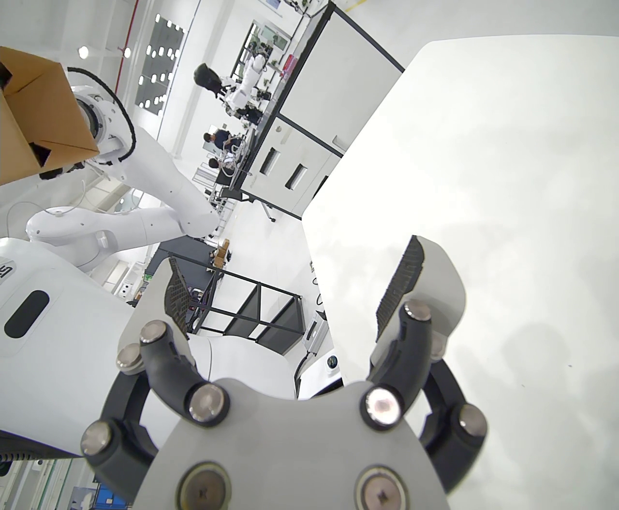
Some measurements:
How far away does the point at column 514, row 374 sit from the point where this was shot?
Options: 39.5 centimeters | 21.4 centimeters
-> 21.4 centimeters
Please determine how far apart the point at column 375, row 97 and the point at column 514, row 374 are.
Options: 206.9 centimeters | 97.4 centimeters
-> 97.4 centimeters
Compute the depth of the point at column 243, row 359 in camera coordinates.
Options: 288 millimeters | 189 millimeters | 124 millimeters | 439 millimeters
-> 439 millimeters
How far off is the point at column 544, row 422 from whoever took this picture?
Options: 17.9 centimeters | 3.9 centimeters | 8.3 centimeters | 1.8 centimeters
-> 17.9 centimeters
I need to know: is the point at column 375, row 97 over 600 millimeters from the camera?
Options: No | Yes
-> Yes
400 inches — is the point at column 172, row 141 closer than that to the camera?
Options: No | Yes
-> Yes
